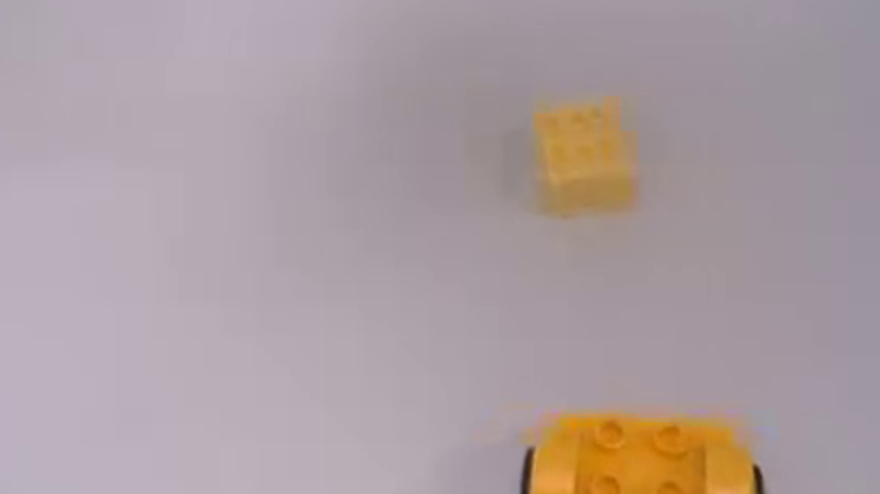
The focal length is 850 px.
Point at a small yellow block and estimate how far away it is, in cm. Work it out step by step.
Pixel: (589, 159)
Opposite edges: (585, 101), (585, 214)
Size in pixels = 214 - 101 = 113 px
Real size ≈ 4.2 cm
Depth = focal length · real size / size in pixels = 850 · 4.2 / 113 = 31.6 cm
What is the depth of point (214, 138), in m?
0.366
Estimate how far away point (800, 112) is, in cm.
31.4
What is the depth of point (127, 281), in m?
0.327
